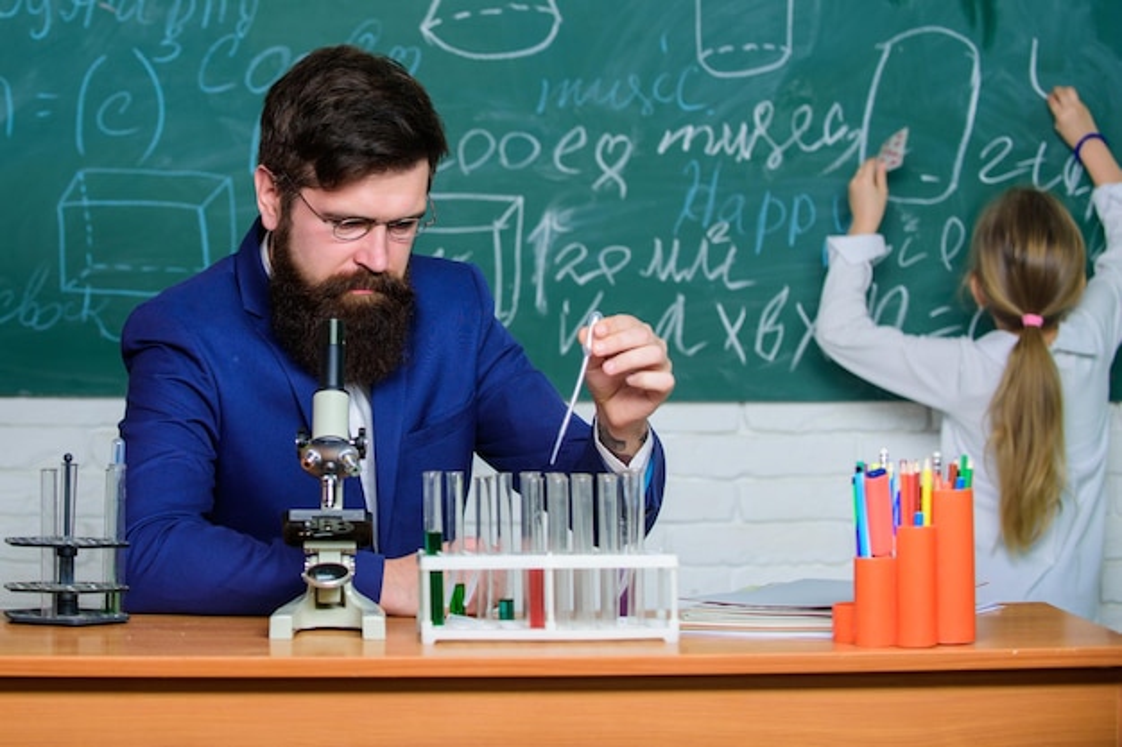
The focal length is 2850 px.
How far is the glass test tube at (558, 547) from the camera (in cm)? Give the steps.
Edge pixels: (557, 473), (562, 622)
Real size ≈ 14.1 cm
Size in the image = √((562 − 557)² + (622 − 473)²) = 149 px
Distance = focal length × real size / size in the image = 2850 × 14.1 / 149 = 269.7 cm
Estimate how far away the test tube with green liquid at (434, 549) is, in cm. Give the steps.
Edge pixels: (433, 471), (434, 624)
Real size ≈ 14.5 cm
Size in the image = √((434 − 433)² + (624 − 471)²) = 153 px
Distance = focal length × real size / size in the image = 2850 × 14.5 / 153 = 270.1 cm
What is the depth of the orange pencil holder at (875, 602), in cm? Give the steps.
Edge pixels: (875, 556), (875, 647)
Real size ≈ 8.5 cm
Size in the image = 647 − 556 = 91 px
Distance = focal length × real size / size in the image = 2850 × 8.5 / 91 = 266.2 cm
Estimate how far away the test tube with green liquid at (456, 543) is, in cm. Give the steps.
Edge pixels: (453, 471), (456, 614)
Real size ≈ 13.6 cm
Size in the image = √((456 − 453)² + (614 − 471)²) = 143 px
Distance = focal length × real size / size in the image = 2850 × 13.6 / 143 = 271.0 cm
